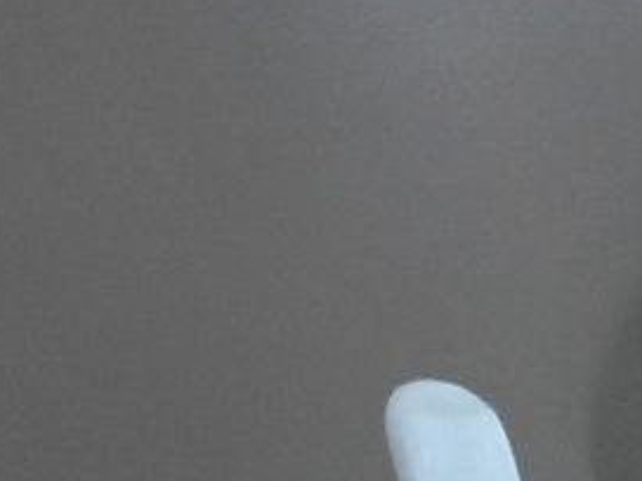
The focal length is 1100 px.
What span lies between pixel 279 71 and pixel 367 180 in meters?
0.042

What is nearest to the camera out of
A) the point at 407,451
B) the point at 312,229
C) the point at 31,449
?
the point at 407,451

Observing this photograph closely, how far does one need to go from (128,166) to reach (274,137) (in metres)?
0.043

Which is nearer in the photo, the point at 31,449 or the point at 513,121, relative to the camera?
the point at 31,449

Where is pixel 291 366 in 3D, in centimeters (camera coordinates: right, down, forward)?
(-0.8, 3.5, 31.2)

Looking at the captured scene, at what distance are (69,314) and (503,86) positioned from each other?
0.148 meters

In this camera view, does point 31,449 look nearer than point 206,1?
Yes

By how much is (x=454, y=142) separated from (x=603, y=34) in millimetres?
66

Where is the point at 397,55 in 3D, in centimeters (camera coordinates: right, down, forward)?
(2.4, -5.8, 33.9)

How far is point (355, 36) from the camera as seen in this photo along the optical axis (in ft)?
1.110

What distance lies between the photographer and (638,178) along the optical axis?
1.124 ft

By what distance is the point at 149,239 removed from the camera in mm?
314

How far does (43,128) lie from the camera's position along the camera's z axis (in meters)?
0.317

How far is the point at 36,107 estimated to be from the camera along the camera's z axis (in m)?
0.318

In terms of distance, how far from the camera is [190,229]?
31.7cm

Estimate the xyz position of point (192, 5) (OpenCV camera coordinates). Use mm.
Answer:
(-38, -71, 332)

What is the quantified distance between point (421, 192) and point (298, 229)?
39 millimetres

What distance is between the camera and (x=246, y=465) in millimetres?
304

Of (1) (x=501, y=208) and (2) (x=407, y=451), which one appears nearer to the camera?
(2) (x=407, y=451)

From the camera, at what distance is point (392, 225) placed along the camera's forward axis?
0.326 m

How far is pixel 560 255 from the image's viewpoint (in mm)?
332

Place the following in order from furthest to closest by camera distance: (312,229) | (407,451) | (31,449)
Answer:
(312,229)
(31,449)
(407,451)

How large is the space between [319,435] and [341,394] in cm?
1.3
